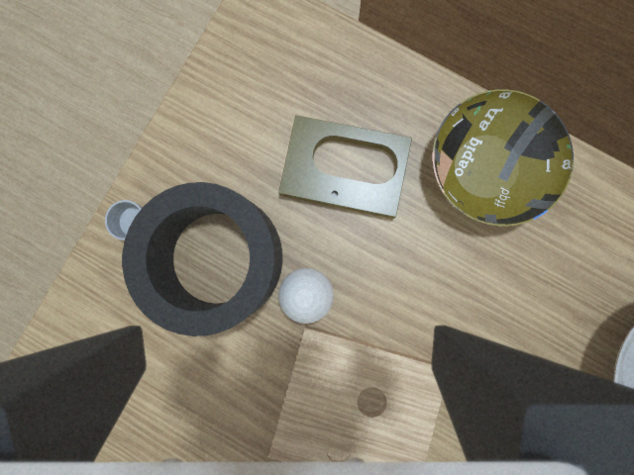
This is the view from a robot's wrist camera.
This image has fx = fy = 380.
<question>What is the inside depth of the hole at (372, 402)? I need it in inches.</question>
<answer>0.4</answer>
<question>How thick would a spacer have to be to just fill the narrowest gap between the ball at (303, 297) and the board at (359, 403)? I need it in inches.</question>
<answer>0.3</answer>
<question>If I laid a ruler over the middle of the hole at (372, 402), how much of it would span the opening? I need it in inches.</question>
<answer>0.9</answer>
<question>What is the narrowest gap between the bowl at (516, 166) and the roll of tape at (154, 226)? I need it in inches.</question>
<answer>5.1</answer>
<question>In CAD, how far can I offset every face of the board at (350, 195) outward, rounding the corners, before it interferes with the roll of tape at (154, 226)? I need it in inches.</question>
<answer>0.8</answer>
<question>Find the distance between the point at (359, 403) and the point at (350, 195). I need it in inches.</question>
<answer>6.7</answer>
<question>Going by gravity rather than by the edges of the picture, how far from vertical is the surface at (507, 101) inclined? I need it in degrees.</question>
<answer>31</answer>
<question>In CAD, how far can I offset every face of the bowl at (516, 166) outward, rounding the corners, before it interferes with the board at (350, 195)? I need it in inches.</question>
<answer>0.8</answer>
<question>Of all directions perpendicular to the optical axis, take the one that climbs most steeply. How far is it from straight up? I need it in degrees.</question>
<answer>86</answer>
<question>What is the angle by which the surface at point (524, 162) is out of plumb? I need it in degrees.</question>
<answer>55</answer>
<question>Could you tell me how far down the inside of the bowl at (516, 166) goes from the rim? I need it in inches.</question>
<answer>1.1</answer>
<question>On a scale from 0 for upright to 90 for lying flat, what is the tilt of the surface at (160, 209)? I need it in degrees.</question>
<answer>90</answer>
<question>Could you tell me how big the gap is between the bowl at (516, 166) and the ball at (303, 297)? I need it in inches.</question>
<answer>4.3</answer>
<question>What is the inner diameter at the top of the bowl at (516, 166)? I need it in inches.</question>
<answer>4.0</answer>
